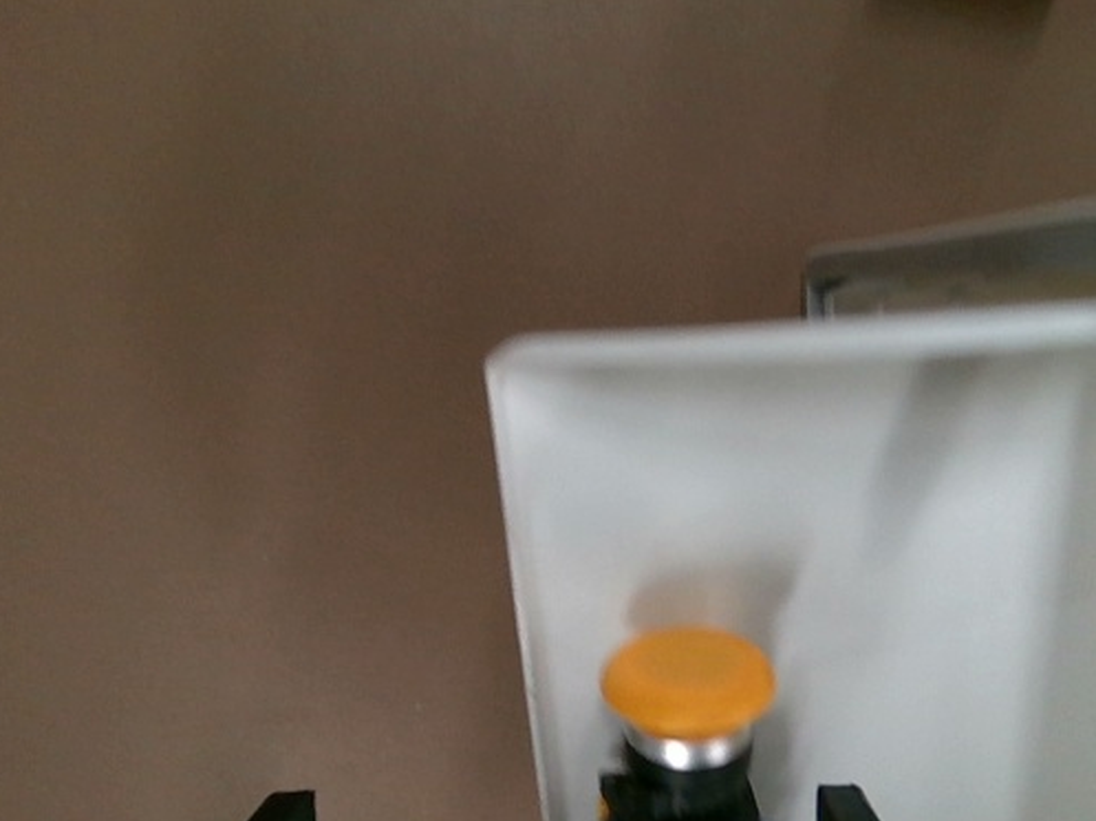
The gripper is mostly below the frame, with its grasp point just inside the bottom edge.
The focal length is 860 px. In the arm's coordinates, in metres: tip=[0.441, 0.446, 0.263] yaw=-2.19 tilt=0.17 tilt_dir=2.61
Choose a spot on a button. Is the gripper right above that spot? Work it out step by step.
Button: pixel (689, 685)
Where the gripper would land: (574, 699)
Gap right in the image ≈ 0.024 m
Gap up in the image ≈ 0.012 m
Image right, in the arm's axes = (cos(yaw), sin(yaw)) = (cos(-2.19), sin(-2.19)) = (-0.580, -0.814)
Image up, in the arm's axes = (-sin(yaw), cos(yaw)) = (0.814, -0.580)
Move = gap right × image right + gap up × image up = 0.024 × (-0.580, -0.814) + 0.012 × (0.814, -0.580) = (-0.004, -0.026) m
New position = tip + move = (0.441, 0.446) + (-0.004, -0.026) = (0.437, 0.420) m
Length of the move = √((-0.004)² + (-0.026)²) = 0.026 m
Lined up (within 0.02 m)? 0.026 ≥ 0.02, so no
